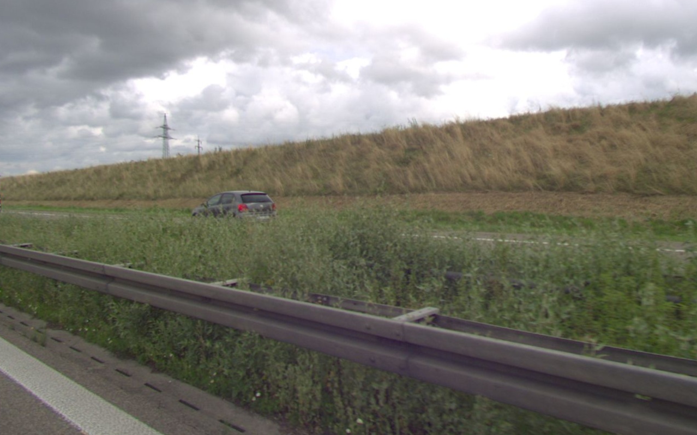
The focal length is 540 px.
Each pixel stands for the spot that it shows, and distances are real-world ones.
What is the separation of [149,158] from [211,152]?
1421cm

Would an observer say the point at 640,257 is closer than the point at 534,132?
Yes

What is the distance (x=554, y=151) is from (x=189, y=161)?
40191mm

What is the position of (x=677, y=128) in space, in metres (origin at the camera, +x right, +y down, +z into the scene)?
(14.08, -3.67, 22.01)

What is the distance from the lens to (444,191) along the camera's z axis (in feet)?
88.3

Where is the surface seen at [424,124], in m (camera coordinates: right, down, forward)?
(5.11, -6.04, 35.71)

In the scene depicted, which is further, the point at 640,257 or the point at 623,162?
the point at 623,162

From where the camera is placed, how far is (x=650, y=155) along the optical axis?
21231 mm

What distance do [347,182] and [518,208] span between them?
505 inches

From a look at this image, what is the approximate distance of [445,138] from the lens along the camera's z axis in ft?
105

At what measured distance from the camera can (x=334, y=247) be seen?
5962mm

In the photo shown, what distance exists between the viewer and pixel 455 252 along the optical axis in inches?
195

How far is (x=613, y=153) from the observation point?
22.6 m

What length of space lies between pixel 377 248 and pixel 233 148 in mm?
49819

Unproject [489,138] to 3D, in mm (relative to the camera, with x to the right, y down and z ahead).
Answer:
(7625, -4106, 28622)

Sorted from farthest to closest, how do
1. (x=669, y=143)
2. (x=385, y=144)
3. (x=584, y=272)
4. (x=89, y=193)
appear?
(x=89, y=193) → (x=385, y=144) → (x=669, y=143) → (x=584, y=272)

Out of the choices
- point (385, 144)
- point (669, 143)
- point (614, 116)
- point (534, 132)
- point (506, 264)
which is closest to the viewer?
point (506, 264)

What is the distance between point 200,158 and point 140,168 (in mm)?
10749

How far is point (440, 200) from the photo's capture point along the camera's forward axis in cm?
2658

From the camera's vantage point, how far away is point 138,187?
56.4 meters

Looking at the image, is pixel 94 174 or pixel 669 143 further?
pixel 94 174

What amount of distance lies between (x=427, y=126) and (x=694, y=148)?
17.4 m

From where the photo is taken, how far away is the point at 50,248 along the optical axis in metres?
8.71
